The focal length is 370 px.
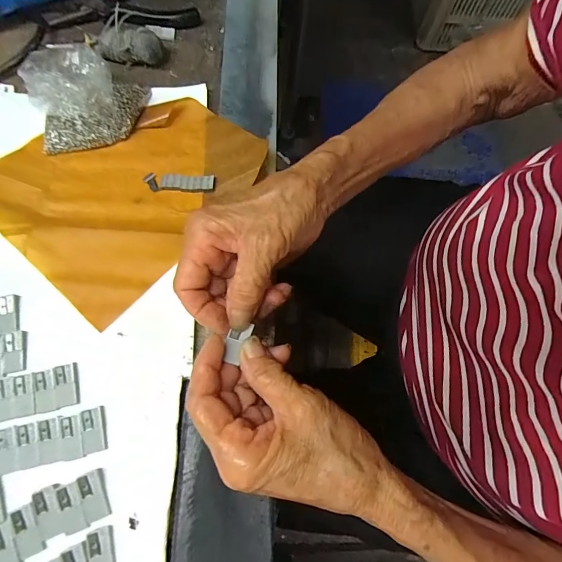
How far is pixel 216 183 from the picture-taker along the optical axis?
0.308 m

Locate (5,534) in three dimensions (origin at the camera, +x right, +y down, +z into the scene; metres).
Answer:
(-0.164, 0.151, 0.221)

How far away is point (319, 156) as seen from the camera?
0.758 ft

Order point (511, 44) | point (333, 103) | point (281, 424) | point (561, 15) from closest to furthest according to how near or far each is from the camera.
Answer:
point (281, 424)
point (561, 15)
point (511, 44)
point (333, 103)

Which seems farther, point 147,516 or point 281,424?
point 147,516

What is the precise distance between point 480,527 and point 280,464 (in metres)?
0.126

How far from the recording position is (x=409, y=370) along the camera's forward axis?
12.71 inches

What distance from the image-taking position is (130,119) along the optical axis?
12.88 inches

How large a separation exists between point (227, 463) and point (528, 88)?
0.309m

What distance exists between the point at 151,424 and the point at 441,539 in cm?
17.9

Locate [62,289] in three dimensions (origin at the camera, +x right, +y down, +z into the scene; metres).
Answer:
(-0.159, 0.006, 0.271)

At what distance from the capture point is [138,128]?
332 millimetres

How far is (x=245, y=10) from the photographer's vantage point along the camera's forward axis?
0.389m

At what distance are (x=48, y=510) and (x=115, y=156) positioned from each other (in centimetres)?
26.6

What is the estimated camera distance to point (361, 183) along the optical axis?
26.9cm

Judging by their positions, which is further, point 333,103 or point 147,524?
point 333,103

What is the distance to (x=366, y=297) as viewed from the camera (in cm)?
46.9

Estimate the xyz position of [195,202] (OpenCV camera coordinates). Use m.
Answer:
(-0.070, -0.064, 0.304)

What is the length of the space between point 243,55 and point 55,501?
1.304 feet

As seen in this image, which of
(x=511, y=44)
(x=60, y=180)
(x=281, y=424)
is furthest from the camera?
(x=60, y=180)

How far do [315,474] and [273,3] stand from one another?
1.466 feet

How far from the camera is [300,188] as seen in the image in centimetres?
21.5

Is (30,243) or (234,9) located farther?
(234,9)
